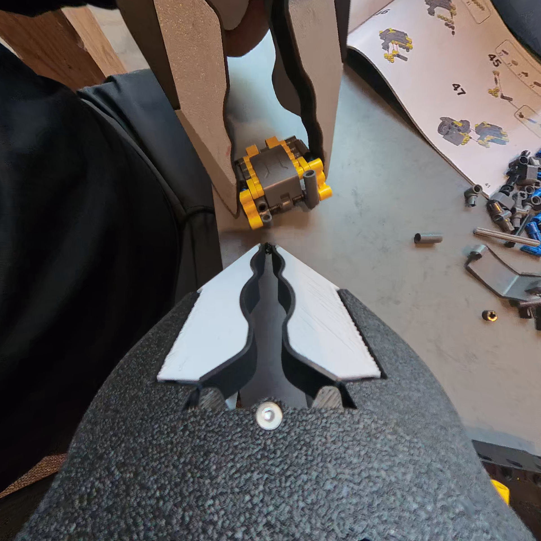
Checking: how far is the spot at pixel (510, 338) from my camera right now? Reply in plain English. About 0.160 m.
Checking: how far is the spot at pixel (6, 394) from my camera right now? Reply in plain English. About 0.133 m.
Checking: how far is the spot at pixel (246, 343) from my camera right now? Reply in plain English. About 0.073 m.
